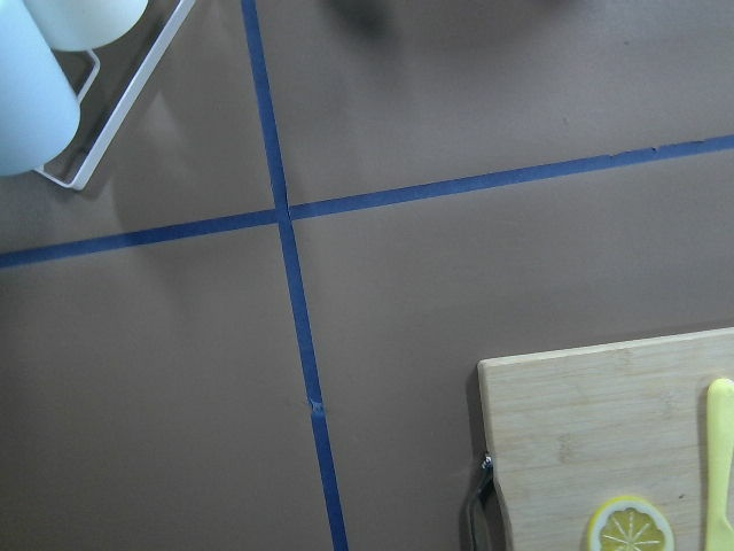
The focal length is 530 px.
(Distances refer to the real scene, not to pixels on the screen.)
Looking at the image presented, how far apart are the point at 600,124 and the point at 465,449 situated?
250mm

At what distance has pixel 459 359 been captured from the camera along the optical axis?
14.76 inches

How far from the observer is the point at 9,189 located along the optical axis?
36.5 cm

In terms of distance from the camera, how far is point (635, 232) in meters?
0.38

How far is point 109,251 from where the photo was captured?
0.37 m

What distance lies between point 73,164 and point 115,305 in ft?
0.33

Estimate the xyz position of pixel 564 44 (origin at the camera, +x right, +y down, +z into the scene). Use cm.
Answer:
(14.1, -16.7, 38.0)

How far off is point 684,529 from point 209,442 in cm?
33.2

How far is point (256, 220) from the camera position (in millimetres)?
371

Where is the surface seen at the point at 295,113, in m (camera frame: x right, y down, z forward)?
(-0.050, -0.116, 0.373)

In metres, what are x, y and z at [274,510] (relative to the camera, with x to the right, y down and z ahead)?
(-0.064, 0.160, 0.369)

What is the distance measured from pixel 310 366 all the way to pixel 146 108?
21.2 centimetres

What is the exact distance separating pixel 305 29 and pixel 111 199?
0.18 m

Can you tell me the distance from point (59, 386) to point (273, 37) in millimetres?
283

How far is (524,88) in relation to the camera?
379 mm

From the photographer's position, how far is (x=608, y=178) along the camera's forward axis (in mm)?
380

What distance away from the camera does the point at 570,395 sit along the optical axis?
36.2 centimetres

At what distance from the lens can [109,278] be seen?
0.37 meters
